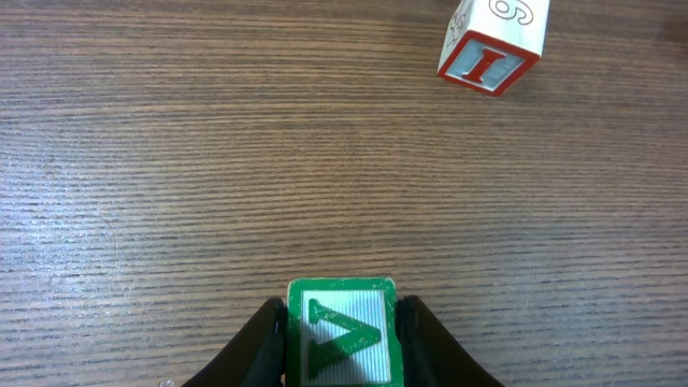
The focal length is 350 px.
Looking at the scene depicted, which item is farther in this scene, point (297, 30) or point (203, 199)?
point (297, 30)

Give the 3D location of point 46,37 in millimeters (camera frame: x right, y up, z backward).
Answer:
(-114, 60, -132)

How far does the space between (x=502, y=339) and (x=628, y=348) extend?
52 millimetres

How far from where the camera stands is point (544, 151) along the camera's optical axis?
151mm

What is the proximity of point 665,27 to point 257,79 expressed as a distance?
0.21 meters

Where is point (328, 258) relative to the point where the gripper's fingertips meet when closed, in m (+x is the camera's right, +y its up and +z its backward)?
(-0.005, 0.011, -0.030)

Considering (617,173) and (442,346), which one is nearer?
(442,346)

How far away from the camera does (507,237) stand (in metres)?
0.14

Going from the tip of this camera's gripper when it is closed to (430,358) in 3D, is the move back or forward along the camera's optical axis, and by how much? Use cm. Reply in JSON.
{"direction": "back", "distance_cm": 3.0}

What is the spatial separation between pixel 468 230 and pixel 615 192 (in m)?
0.07

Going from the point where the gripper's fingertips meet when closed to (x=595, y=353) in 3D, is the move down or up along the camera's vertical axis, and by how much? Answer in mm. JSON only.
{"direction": "down", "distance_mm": 26}

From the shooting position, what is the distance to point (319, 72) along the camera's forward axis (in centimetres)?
14.5

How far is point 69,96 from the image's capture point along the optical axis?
128mm

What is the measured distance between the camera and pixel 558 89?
160 millimetres

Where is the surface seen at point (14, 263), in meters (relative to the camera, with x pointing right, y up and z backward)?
(-0.107, -0.022, -0.111)

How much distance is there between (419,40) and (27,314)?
0.18 m

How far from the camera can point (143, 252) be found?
118mm

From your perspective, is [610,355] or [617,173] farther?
[617,173]

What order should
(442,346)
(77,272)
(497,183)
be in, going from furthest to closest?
(497,183)
(77,272)
(442,346)

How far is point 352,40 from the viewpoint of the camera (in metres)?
0.15

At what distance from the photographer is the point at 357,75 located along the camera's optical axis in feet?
0.48

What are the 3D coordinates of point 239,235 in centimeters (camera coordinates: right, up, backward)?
(-3.8, -1.5, -12.3)

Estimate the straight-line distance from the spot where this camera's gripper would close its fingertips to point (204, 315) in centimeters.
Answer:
5.0

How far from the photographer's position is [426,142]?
14.3 cm

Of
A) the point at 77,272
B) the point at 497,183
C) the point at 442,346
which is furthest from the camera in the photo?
the point at 497,183

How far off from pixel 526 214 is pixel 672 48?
13.0 cm

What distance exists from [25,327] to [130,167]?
0.06 m
